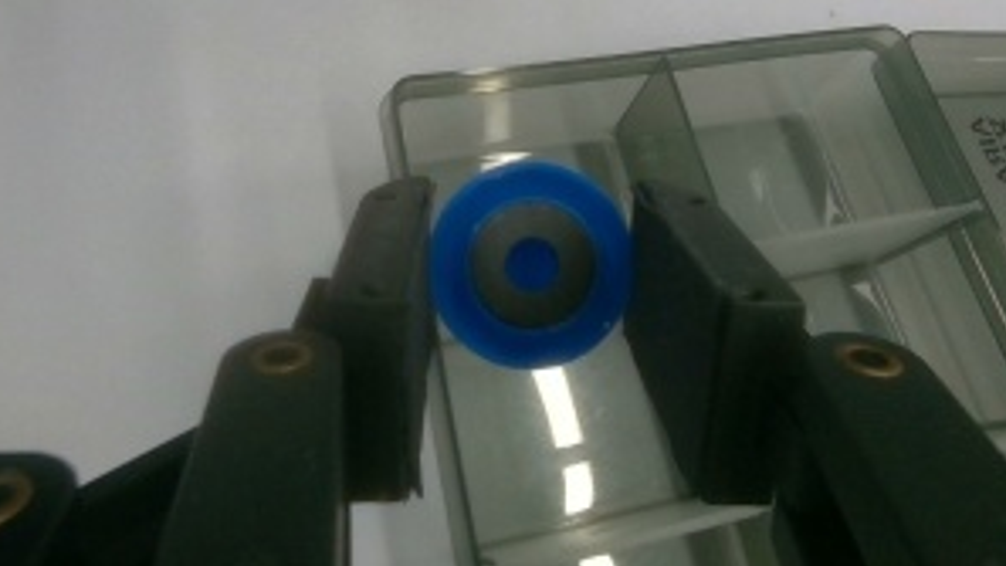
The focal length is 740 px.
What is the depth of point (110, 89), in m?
0.195
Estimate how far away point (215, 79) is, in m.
0.201
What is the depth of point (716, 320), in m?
0.071
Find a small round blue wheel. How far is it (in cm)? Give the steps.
Pixel: (530, 232)
Opposite edges: (530, 164), (530, 367)
Apparent size = 367 - 164 = 203 px
Actual size ~ 2.6 cm
Distance = focal length * actual size / apparent size = 740 * 2.6 / 203 = 9.5 cm
